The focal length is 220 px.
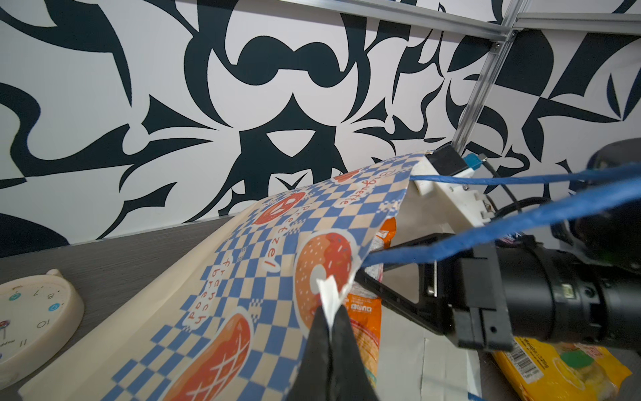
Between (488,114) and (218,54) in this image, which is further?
(488,114)

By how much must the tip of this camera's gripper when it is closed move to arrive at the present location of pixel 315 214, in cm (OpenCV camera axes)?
(-0.8, -3.7, 5.8)

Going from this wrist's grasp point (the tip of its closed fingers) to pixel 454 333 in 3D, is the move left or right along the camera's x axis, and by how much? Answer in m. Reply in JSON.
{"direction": "right", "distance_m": 0.078}

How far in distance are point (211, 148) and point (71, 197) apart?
0.243m

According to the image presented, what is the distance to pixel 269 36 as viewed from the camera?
408mm

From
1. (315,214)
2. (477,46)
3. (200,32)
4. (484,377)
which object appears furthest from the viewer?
(477,46)

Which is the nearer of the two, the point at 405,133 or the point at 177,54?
the point at 177,54

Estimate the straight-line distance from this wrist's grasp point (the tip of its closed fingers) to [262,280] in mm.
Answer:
60

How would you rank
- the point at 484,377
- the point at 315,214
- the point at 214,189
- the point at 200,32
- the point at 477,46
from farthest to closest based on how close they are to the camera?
the point at 477,46
the point at 214,189
the point at 200,32
the point at 484,377
the point at 315,214

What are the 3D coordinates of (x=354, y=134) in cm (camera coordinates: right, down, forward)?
(7.1, -14.4, 60.3)

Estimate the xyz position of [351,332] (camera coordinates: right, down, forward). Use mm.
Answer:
(8, 45, 77)

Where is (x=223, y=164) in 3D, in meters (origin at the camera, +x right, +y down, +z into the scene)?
(-0.228, -0.056, 0.487)

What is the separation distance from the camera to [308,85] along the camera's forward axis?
0.484m

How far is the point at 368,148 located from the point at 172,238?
51.3 centimetres

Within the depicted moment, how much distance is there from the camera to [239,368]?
0.111m

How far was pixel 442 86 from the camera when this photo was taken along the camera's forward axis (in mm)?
651

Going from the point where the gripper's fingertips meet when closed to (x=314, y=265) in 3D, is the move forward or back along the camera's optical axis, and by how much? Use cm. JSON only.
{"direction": "forward", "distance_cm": 2.1}

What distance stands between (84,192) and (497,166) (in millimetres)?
1015

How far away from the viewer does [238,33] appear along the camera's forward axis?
1.264 ft

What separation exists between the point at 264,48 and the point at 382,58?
0.899 feet

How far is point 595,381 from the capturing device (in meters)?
0.268

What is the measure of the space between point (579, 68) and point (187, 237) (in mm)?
942

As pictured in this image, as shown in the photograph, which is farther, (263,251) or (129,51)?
(129,51)

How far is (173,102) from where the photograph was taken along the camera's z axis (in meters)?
0.395

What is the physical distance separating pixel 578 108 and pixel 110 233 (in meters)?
1.070

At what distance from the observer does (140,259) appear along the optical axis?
39.9cm

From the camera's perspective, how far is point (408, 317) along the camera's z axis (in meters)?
0.164
